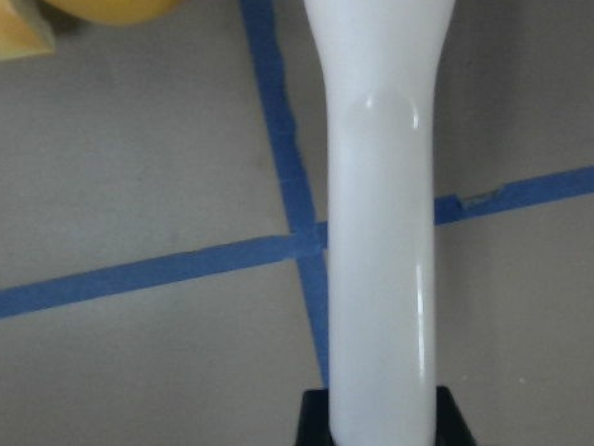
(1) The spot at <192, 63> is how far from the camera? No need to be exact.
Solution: approximately 19 centimeters
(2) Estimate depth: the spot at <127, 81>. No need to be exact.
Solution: approximately 19 centimeters
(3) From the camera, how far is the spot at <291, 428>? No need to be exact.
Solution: approximately 23 centimeters
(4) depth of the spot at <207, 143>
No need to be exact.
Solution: approximately 19 centimeters
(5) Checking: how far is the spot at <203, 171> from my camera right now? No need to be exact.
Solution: approximately 20 centimeters
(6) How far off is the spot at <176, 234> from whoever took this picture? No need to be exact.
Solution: approximately 20 centimeters
